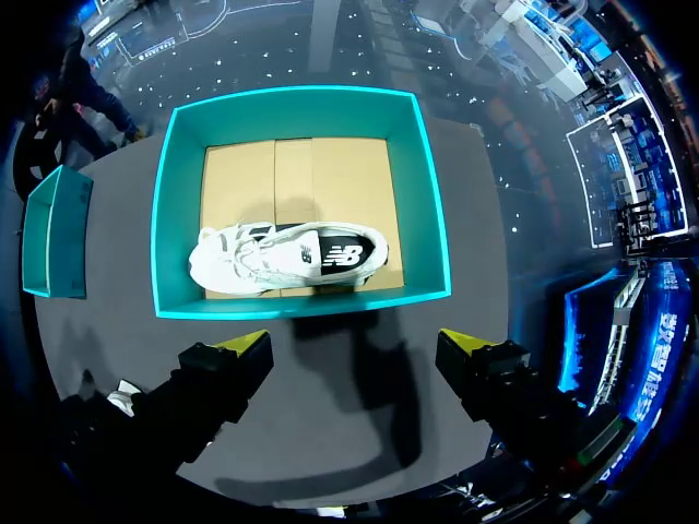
Q1. Pick the nearer of the point at (452, 207) and the white shoe at (287, 257).
A1. The white shoe at (287, 257).

Q2. Can you estimate how far the teal shoebox at (300, 307) is from the point at (200, 107)?
A2. 32 cm.

Q3. what is distance between the white shoe at (287, 257) and the point at (523, 272)
A3. 158 cm.

Q4. The teal shoebox at (300, 307) vs the point at (523, 272), which is nearer the lens?
A4. The teal shoebox at (300, 307).

Q5. Please tell me the depth of the point at (300, 112) as seen from the camera.
A5. 31 cm.

Q6. How far into the scene is the point at (424, 84), counting from the camera?
A6. 58 cm.

Q7. Check which of the point at (345, 88) and the point at (283, 179) is farther from the camera.
A7. The point at (283, 179).

Q8. Report the depth value at the point at (200, 107).
A8. 24 cm.

